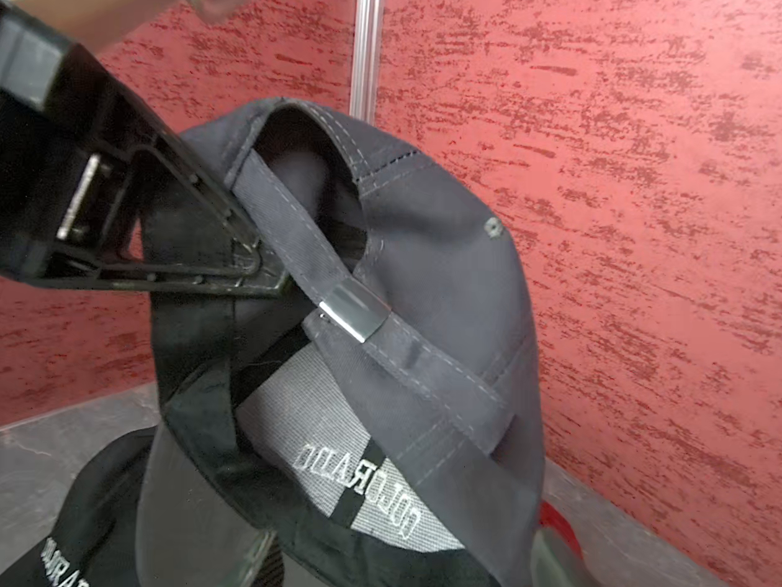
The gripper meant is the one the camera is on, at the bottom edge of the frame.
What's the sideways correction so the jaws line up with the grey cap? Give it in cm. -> right: 0.5 cm
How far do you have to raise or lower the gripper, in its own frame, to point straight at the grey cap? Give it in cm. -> up: 0.8 cm
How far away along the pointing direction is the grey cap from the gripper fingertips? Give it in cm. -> 7.3 cm
